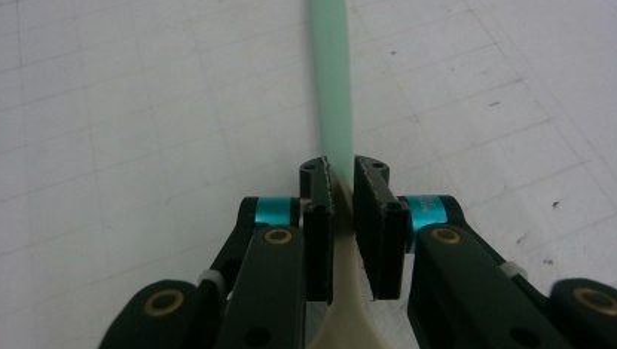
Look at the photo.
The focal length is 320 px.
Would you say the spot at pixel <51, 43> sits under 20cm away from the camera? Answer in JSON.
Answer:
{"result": true}
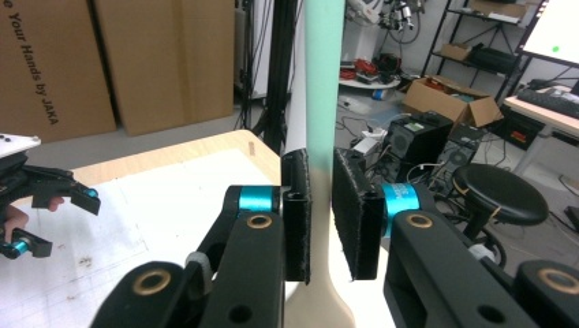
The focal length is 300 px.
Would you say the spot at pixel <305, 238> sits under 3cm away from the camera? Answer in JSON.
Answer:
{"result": false}
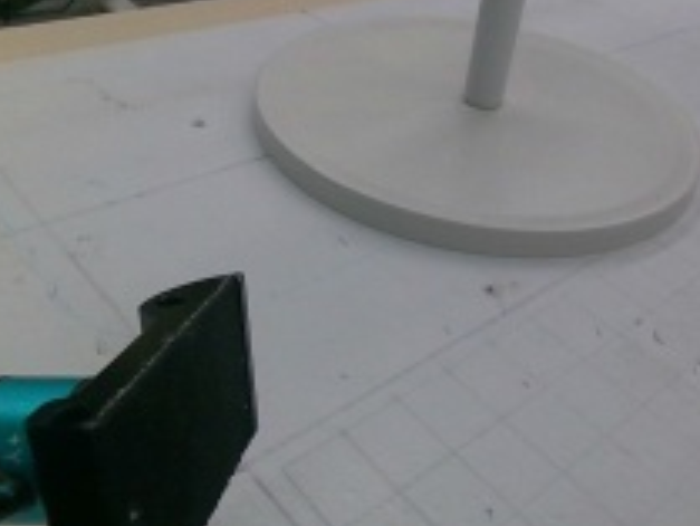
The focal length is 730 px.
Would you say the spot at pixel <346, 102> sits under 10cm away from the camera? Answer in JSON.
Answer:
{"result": false}
